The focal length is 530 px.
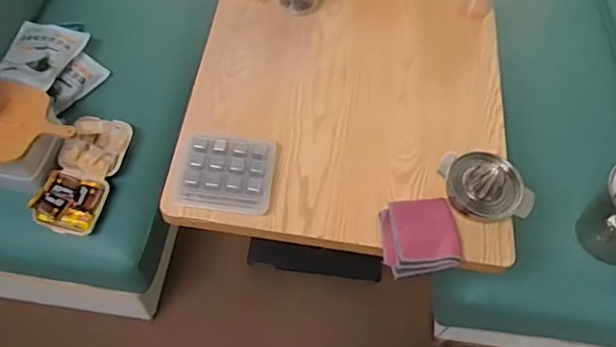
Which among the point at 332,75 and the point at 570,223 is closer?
the point at 332,75

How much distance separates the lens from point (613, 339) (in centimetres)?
128.0

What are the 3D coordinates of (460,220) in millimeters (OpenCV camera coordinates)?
(261, 81, 930)

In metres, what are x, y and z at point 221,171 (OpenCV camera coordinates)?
(-0.155, -0.004, 0.947)

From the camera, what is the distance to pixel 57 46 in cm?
147.2

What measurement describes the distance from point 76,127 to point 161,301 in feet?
2.139

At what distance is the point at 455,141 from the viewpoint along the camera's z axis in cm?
102.0

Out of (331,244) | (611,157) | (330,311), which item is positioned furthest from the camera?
(330,311)

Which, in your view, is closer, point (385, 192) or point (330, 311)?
point (385, 192)

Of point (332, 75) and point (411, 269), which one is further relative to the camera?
point (332, 75)

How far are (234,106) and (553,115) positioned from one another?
74.8cm

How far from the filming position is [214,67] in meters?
1.088

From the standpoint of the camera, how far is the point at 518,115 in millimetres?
1306

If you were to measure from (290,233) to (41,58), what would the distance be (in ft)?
3.239

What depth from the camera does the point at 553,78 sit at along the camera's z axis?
1292 mm

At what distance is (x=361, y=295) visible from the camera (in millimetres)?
1483

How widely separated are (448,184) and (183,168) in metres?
0.473

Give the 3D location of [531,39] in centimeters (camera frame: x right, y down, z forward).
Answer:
(54.2, -32.6, 132.3)

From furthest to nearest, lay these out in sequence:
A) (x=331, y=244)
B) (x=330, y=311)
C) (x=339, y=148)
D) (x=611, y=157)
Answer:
(x=330, y=311) → (x=611, y=157) → (x=339, y=148) → (x=331, y=244)

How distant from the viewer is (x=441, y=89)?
1107 millimetres

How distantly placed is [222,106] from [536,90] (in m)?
0.756

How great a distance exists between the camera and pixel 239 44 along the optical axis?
1133 millimetres

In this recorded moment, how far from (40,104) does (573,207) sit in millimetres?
1321
